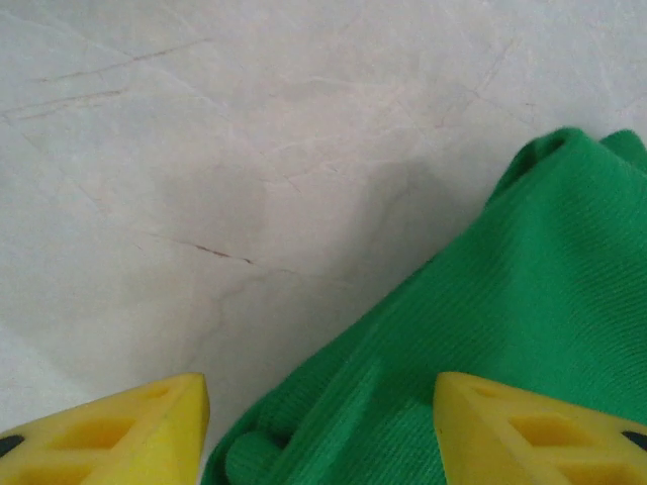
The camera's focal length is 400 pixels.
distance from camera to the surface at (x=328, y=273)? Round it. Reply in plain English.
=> Looking through the camera, the surface at (x=328, y=273) is about 0.13 m away.
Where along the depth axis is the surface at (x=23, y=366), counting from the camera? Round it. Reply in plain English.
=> From the lens, the surface at (x=23, y=366) is about 0.11 m away.
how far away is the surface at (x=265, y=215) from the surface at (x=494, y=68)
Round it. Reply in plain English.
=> The actual distance between the surface at (x=494, y=68) and the surface at (x=265, y=215) is close to 0.10 m.
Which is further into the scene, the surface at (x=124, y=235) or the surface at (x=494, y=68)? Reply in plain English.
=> Seen from the camera, of the surface at (x=124, y=235) and the surface at (x=494, y=68) the further one is the surface at (x=494, y=68).
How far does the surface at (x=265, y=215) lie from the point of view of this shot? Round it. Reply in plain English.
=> The z-distance from the camera to the surface at (x=265, y=215) is 0.12 m.
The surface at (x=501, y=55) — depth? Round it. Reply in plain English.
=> The surface at (x=501, y=55) lies at roughly 0.14 m from the camera.
